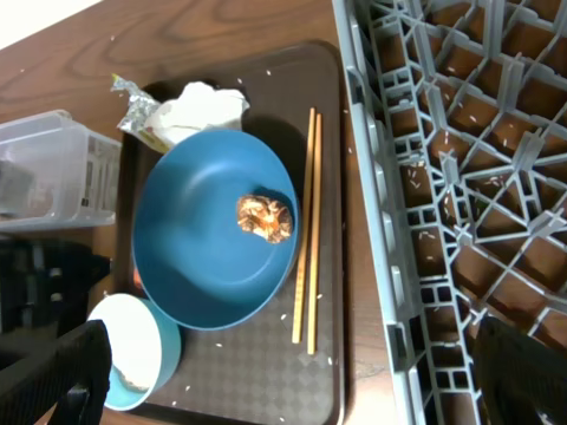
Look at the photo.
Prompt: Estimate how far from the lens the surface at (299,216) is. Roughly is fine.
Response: 14 inches

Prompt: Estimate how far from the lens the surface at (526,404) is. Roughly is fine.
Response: 3 inches

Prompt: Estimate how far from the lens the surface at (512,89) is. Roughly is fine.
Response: 11 inches

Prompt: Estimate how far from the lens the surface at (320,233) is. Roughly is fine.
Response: 15 inches

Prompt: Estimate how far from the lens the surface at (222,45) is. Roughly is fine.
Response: 19 inches

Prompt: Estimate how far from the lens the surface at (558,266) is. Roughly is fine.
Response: 11 inches

